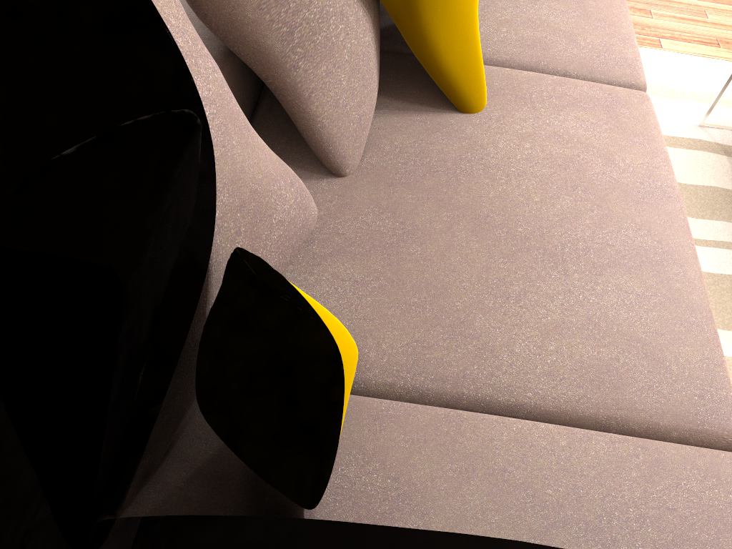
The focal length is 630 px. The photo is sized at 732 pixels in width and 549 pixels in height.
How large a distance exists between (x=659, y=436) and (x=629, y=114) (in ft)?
2.79

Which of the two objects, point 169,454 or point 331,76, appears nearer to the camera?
point 169,454

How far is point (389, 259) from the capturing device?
118cm

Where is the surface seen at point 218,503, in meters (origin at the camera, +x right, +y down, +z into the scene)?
(-0.20, 0.32, 0.88)

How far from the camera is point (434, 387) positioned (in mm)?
1039

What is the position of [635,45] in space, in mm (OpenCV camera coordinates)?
(755, -643, 1779)

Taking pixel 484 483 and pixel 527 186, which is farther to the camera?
pixel 527 186

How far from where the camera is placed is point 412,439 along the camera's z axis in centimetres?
97

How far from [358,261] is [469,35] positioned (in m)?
0.60

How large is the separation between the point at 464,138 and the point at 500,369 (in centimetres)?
57

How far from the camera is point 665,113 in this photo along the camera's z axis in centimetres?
253

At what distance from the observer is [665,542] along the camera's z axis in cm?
89

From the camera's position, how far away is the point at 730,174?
2321 millimetres

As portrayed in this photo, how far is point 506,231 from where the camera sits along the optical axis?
1.23 metres

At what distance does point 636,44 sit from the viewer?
70.5 inches

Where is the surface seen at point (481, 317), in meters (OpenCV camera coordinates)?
(0.20, 0.07, 1.12)

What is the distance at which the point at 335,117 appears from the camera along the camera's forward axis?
1.25 m

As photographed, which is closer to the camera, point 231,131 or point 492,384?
point 231,131

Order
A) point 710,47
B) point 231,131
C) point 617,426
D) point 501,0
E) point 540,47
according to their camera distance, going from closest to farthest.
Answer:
point 231,131
point 617,426
point 540,47
point 501,0
point 710,47

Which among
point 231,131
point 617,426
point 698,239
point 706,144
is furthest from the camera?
point 706,144

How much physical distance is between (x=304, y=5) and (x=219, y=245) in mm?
505

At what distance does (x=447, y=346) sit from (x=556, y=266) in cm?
28

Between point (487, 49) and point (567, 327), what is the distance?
885 millimetres
